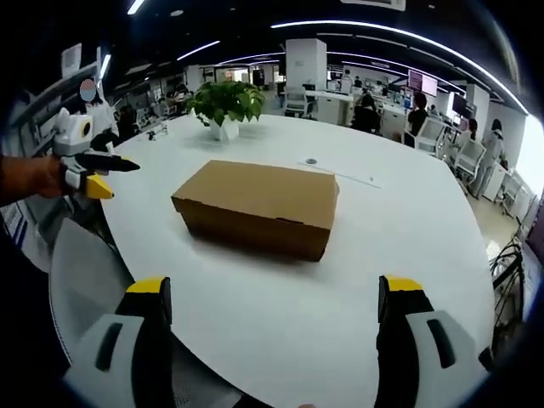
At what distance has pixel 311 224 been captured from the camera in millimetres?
249

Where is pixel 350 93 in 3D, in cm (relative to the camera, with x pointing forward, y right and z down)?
(425.3, 231.0, -321.0)

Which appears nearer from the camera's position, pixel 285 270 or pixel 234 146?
pixel 285 270

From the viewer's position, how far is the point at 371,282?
0.832 feet

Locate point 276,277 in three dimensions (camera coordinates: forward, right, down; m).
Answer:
(0.281, 0.007, 0.128)

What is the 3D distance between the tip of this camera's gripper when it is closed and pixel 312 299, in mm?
161

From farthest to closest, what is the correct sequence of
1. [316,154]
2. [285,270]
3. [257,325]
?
[316,154]
[285,270]
[257,325]

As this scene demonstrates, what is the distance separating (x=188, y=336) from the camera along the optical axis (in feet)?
0.63

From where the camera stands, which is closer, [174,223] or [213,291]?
[213,291]

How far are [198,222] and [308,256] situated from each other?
22.1 cm

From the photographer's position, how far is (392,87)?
4.21 meters

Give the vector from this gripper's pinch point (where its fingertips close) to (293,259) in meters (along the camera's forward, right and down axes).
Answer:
(0.180, 0.026, 0.049)

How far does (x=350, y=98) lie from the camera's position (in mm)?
2734

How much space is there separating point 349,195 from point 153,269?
19.62 inches

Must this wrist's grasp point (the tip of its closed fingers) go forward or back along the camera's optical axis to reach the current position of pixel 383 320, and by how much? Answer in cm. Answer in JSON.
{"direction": "back", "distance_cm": 6.7}

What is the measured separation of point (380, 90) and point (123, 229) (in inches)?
276.36

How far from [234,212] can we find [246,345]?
208 millimetres

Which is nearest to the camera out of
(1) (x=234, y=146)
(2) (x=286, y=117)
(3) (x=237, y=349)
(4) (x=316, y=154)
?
(3) (x=237, y=349)

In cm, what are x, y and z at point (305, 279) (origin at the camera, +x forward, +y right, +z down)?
(27.5, 5.5, 13.0)

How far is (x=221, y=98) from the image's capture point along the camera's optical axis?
25.26 inches

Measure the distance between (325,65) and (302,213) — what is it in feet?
20.35

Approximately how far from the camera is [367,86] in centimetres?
465.0

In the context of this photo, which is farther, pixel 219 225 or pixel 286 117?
pixel 286 117

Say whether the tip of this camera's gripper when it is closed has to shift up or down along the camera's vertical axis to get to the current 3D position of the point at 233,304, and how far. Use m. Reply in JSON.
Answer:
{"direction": "down", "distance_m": 0.106}

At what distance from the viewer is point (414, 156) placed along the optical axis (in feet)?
2.22

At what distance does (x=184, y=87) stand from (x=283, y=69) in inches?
148.84

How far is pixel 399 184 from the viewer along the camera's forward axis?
484mm
